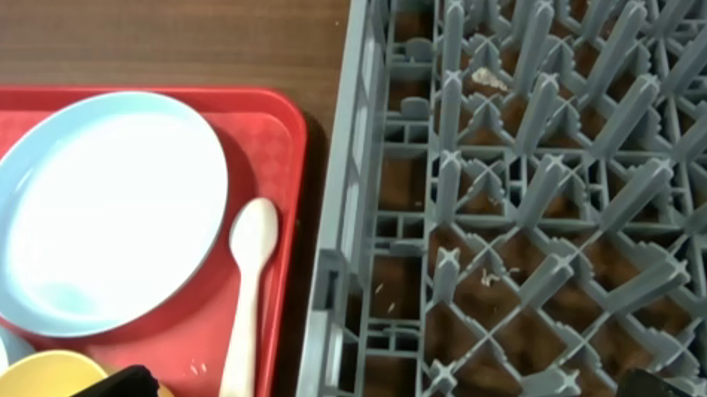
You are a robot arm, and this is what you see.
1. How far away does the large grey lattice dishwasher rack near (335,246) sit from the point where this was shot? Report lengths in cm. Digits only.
22.5
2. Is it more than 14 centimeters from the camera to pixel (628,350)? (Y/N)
Y.
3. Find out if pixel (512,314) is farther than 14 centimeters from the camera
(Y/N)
Y.
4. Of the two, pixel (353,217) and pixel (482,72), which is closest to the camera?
pixel (353,217)
